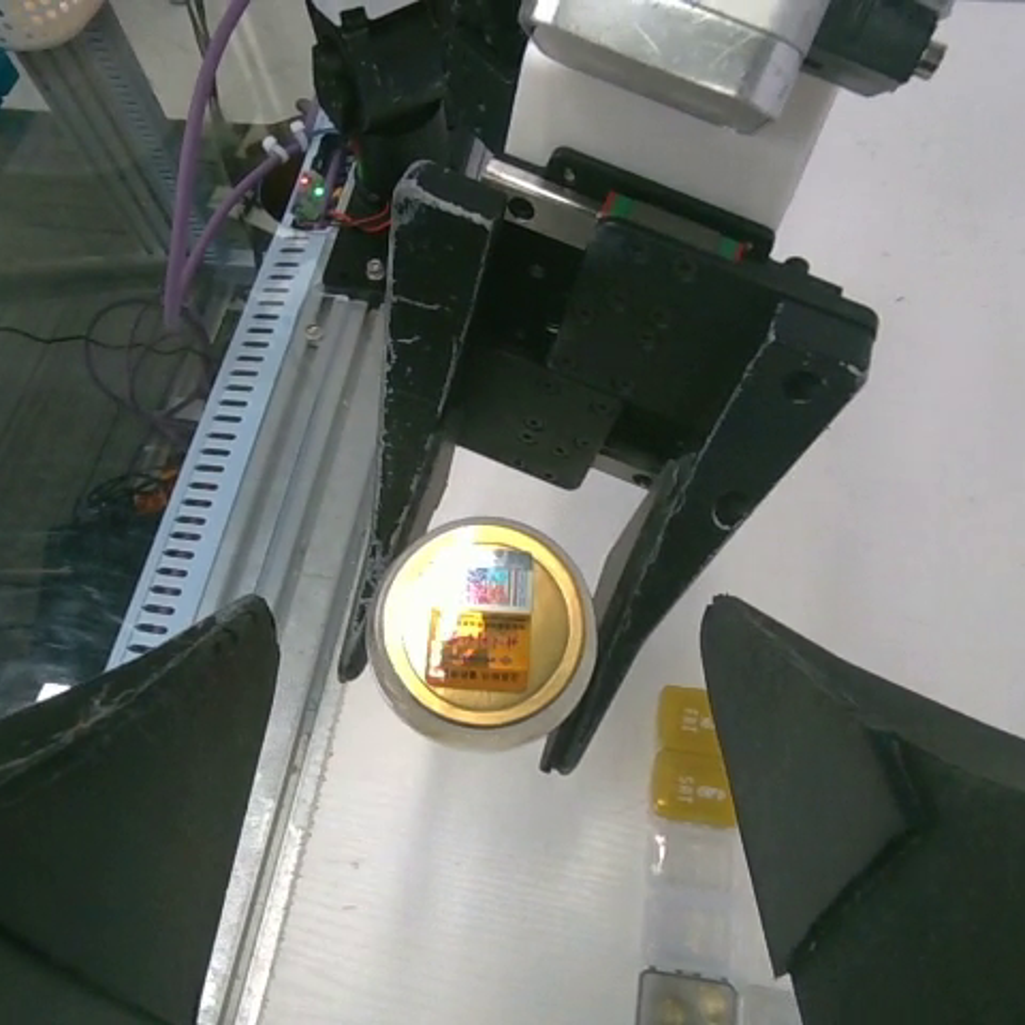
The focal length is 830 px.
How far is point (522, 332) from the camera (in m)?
0.207
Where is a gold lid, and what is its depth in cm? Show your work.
Position in the image: (483, 635)
Edges: (379, 596), (593, 654)
Apparent span = sqrt((593 - 379)^2 + (654 - 596)^2) = 222 px
Physical span ≈ 4.0 cm
Distance = focal length * physical span / apparent span = 830 * 4.0 / 222 = 15.0 cm
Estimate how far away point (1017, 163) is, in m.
0.533
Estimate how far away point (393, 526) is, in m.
0.197
